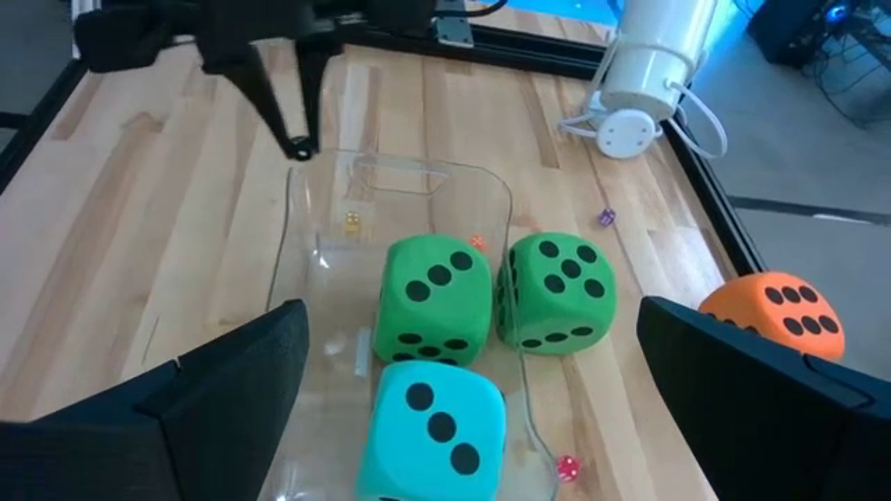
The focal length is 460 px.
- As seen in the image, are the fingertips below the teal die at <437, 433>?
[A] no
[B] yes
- [A]
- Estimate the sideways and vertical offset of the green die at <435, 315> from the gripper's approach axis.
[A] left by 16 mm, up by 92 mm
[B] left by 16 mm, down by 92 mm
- [B]
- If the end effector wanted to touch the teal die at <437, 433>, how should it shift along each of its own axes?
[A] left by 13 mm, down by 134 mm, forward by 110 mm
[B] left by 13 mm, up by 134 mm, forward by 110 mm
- [A]
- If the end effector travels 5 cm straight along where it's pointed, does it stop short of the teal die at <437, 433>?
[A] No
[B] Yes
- [B]
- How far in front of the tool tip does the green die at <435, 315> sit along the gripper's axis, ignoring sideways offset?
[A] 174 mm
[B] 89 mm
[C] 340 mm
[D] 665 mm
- [A]
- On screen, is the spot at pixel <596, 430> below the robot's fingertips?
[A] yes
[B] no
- [A]
